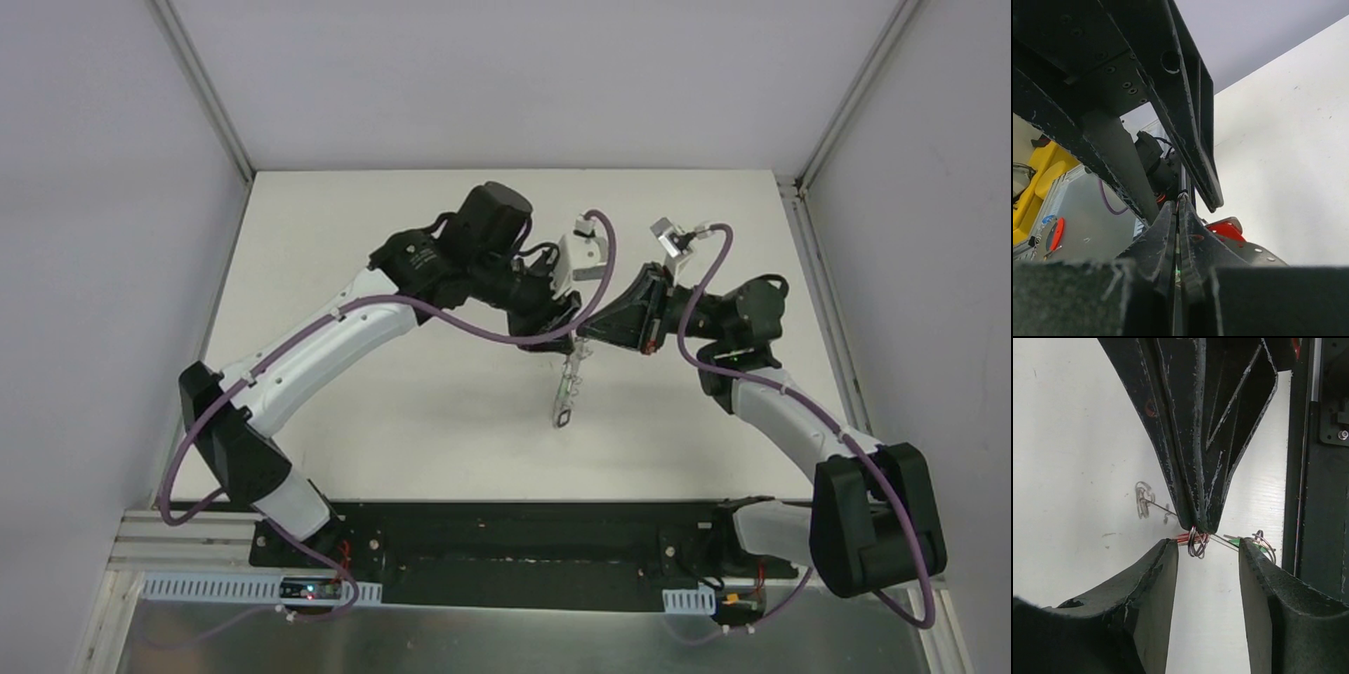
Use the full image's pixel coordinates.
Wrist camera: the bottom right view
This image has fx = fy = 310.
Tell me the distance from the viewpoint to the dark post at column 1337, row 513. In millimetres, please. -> Approx. 414 mm.
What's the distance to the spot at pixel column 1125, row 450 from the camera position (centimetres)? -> Approx. 41.0 cm.
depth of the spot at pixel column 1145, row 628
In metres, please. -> Approx. 0.081 m.
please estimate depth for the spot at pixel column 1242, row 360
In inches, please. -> Approx. 4.7 in.
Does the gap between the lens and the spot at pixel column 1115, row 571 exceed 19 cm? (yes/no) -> Yes.
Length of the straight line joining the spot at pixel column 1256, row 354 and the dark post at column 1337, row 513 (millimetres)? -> Approx. 359 mm.
